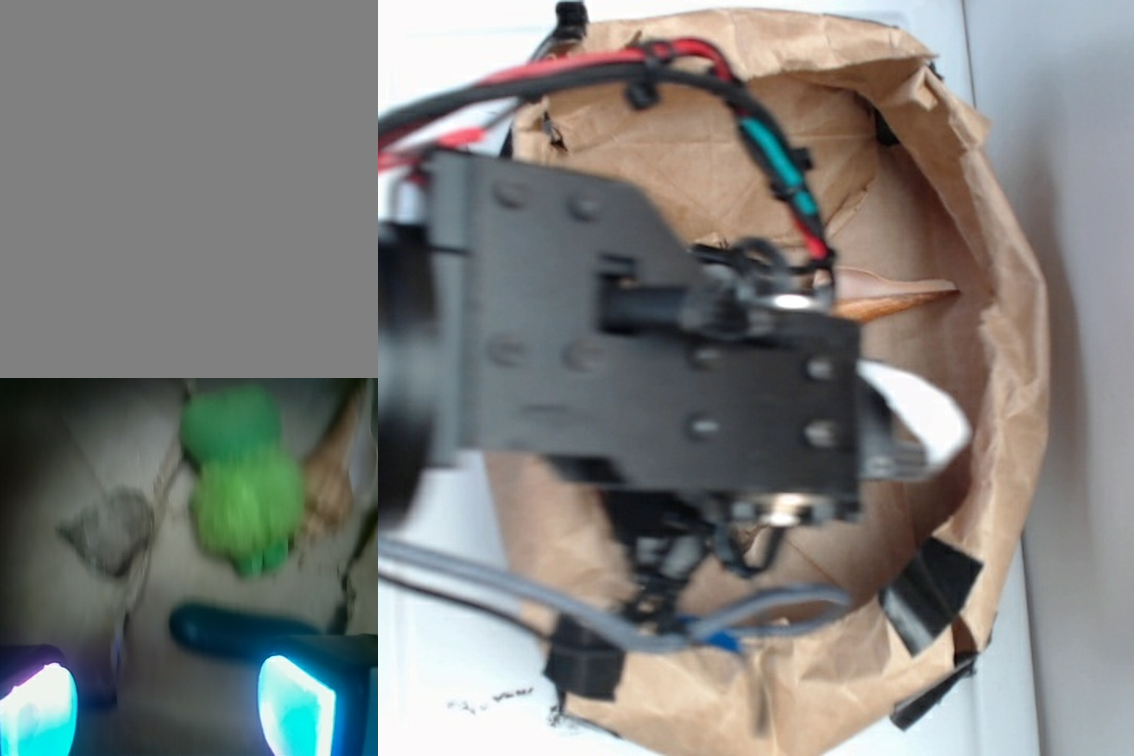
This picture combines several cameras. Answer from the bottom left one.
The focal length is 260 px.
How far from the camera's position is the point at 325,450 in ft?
0.349

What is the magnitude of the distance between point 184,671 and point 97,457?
0.109 meters

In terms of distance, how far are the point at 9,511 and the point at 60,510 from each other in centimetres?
2.4

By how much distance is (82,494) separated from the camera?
11.0 centimetres

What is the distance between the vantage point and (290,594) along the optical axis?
0.436 ft

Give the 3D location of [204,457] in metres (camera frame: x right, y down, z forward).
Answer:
(0.006, -0.041, 0.098)

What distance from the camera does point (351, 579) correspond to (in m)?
0.134

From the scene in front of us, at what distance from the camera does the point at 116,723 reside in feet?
0.417

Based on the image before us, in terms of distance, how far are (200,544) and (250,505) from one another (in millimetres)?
36

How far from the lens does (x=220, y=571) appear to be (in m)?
0.126

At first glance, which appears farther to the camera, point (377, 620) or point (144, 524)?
point (377, 620)

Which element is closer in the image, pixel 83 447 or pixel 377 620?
pixel 83 447

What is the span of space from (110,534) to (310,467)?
81mm

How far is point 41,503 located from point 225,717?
139mm

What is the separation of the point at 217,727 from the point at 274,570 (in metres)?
0.086

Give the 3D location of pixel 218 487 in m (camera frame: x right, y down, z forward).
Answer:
(0.011, -0.028, 0.094)

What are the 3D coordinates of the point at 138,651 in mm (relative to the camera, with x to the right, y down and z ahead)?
(-24, 41, 124)

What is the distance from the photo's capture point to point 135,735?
12.8 cm

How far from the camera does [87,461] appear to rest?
0.355 ft

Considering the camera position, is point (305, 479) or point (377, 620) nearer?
point (305, 479)

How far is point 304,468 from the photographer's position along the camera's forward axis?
0.106m
